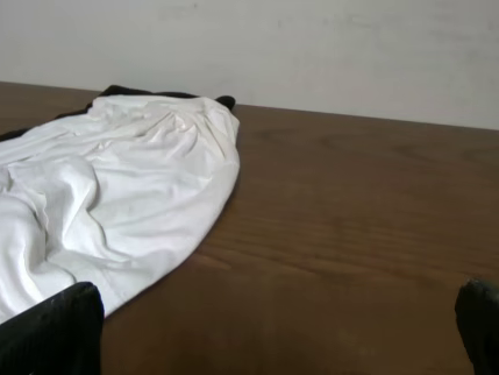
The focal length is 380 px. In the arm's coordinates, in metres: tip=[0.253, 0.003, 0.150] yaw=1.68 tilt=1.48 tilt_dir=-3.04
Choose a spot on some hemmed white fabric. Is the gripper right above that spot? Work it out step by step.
Hemmed white fabric: pixel (85, 200)
Spot straight below the gripper: below the image
Gap right in the image ≈ -0.159 m
Gap up in the image ≈ 0.205 m
Image right, in the arm's axes = (cos(yaw), sin(yaw)) = (cos(1.68), sin(1.68)) = (-0.109, 0.994)
Image up, in the arm's axes = (-sin(yaw), cos(yaw)) = (-0.994, -0.109)
Move = gap right × image right + gap up × image up = -0.159 × (-0.109, 0.994) + 0.205 × (-0.994, -0.109) = (-0.186, -0.180) m
Goal = tip + move = (0.253, 0.003) + (-0.186, -0.180) = (0.067, -0.177) m
Distance to move = √((-0.186)² + (-0.180)²) = 0.259 m
Lined up (within 0.02 m)? 0.259 ≥ 0.02, so no
